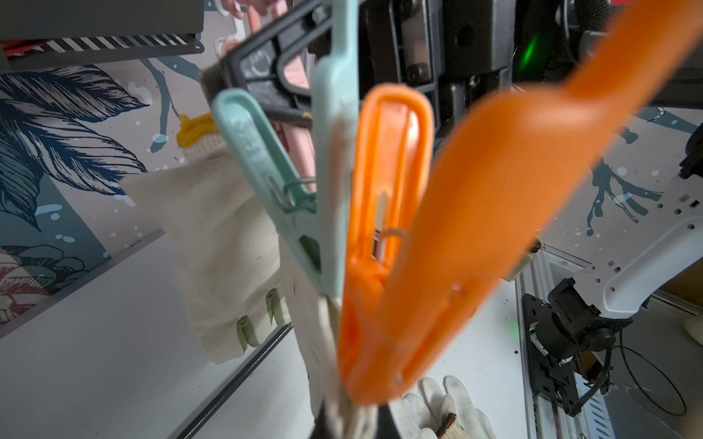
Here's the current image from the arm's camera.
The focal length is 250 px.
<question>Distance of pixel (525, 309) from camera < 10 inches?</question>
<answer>No.</answer>
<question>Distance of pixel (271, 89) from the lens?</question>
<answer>2.7 inches.</answer>
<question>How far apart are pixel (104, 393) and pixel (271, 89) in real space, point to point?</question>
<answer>17.7 inches.</answer>
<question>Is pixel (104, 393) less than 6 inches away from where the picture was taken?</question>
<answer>No.</answer>
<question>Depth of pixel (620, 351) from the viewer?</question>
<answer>19.2 inches.</answer>
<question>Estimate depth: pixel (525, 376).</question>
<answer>16.6 inches.</answer>
